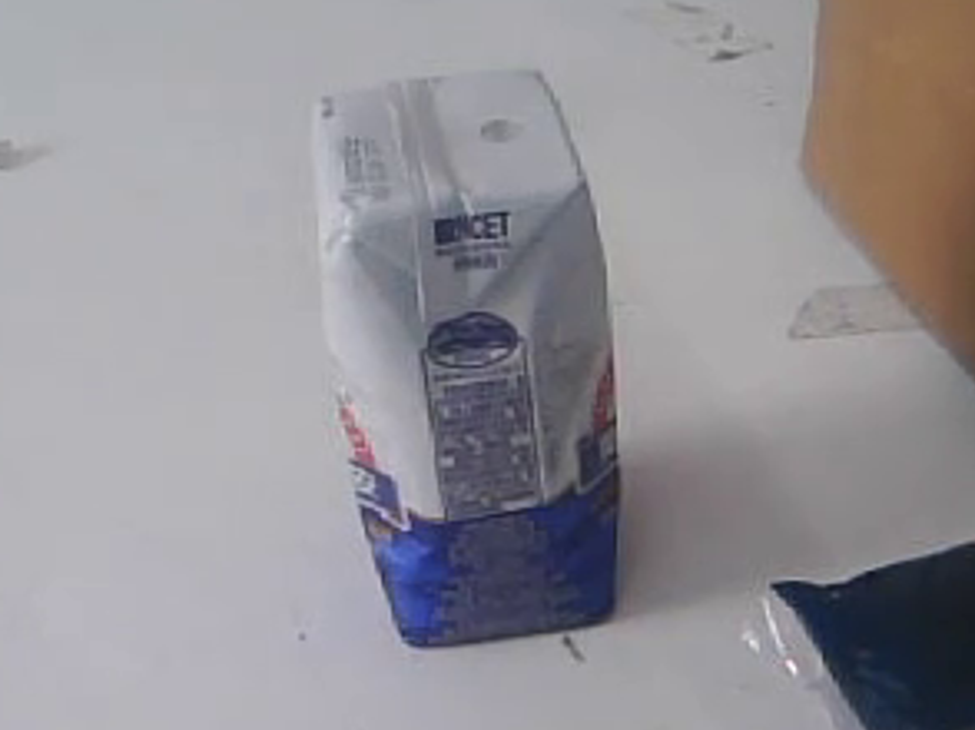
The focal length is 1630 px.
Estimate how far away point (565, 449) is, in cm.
30.0
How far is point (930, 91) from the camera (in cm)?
35.4
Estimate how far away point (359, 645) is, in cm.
33.2
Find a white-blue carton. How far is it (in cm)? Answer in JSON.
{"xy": [472, 366], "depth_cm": 28.3}
